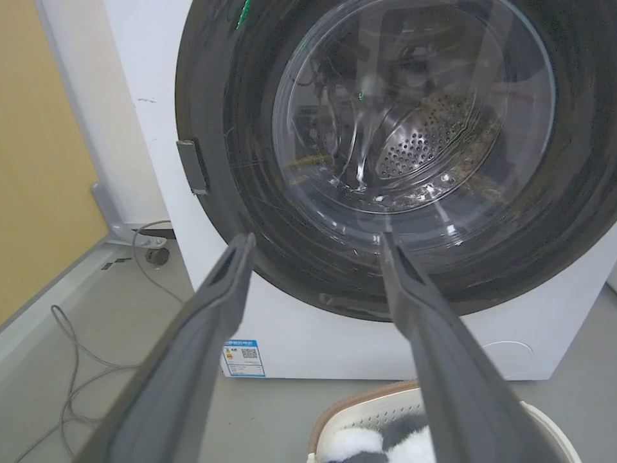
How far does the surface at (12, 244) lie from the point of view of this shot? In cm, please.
74.4
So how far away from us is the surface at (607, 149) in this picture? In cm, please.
28.7
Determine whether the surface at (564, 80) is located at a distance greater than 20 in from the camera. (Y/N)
N
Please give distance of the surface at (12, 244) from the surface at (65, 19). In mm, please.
574
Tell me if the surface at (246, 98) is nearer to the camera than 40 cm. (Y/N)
Y
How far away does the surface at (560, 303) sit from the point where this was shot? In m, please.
0.437
